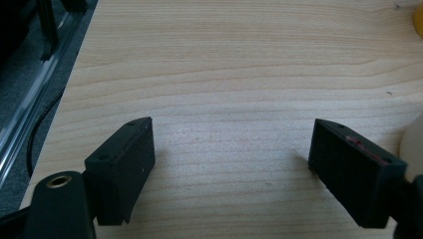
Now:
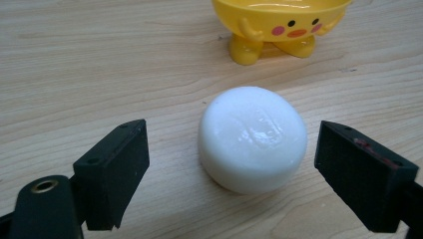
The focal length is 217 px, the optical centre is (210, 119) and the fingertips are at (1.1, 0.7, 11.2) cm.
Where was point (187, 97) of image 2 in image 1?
[362, 80]
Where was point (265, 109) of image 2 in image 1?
out of view
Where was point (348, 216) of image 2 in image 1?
out of view
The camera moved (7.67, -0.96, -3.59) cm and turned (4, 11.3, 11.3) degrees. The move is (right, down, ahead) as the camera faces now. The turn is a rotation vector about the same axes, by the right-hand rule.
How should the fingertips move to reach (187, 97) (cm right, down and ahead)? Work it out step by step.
Match in image 1: (362, 80)
Lens distortion: small
Without the rotation = (362, 80) rotated by (-4, -11.3, -11.3) degrees = (296, 77)
Shift in x = 296 - 187 = 109 px
Pixels from centre = 296 - 210 = 86 px
Depth = (focal length × move right - pixels from centre × move ahead) / shift = (217 × 7.67 - 86 × (-3.59)) / 109 = (1664.39 - (-308.74)) / 109 = 1973.13 / 109 = 18.1 cm
Right of the camera = (x - centre x) × depth / focal length = (187 - 210) × 18.1 / 217 = -1.9 cm
Down from the camera = (y - centre y) × depth / focal length = (97 - 119) × 18.1 / 217 = -1.8 cm
From the fingertips = (right, down, depth) - fingertips = (-1.9, -1.8, 18.1) - (1.1, 0.7, 11.2) = (-3.0, -2.5, 6.9) cm
Between the fingers? no
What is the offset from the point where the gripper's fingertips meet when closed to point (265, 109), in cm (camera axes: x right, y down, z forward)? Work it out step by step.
Match in image 1: out of view, so can't triangulate
Depth by eye ≈ 12.8 cm
Right of the camera = (x - centre x) × depth / focal length = (265 - 210) × 12.8 / 217 = 3.2 cm
Down from the camera = (y - centre y) × depth / focal length = (109 - 119) × 12.8 / 217 = -0.6 cm
From the fingertips = (right, down, depth) - fingertips = (3.2, -0.6, 12.8) - (1.1, 0.7, 11.2) = (2.1, -1.3, 1.6) cm
Between the fingers? no
